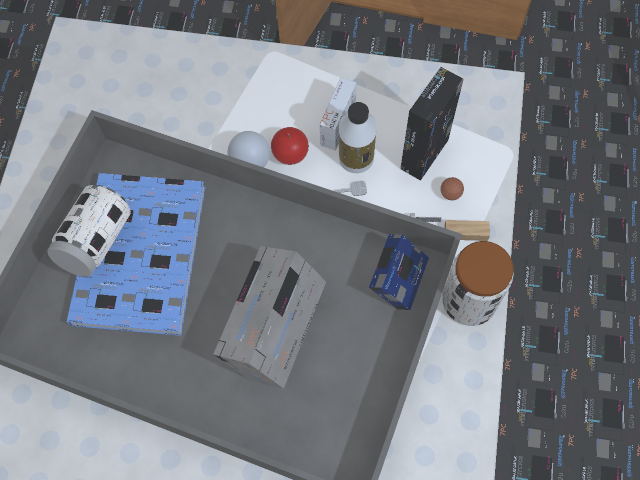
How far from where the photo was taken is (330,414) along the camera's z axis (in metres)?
1.196

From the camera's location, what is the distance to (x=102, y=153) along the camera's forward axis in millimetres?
1362

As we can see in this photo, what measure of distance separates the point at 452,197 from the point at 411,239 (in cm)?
9.3

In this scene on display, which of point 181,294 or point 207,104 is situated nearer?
point 181,294

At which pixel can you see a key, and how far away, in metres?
(355, 188), 1.329 metres

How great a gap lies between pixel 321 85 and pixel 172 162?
0.279m

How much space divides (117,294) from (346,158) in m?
0.403

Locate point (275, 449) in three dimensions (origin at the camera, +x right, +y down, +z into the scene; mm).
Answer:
(-62, 293, 1179)

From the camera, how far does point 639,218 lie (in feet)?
7.443

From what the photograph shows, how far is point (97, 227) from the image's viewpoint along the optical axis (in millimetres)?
1204

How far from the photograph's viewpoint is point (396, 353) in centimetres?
122.7

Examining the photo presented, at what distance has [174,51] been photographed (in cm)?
143.7

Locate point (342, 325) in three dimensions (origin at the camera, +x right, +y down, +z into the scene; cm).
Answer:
(3.3, 12.6, 124.5)

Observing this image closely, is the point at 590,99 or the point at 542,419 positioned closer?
the point at 542,419

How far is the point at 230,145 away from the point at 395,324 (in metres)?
0.374

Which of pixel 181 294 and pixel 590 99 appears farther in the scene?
pixel 590 99

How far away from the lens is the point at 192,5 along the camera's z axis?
100.85 inches

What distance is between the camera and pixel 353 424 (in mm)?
1190
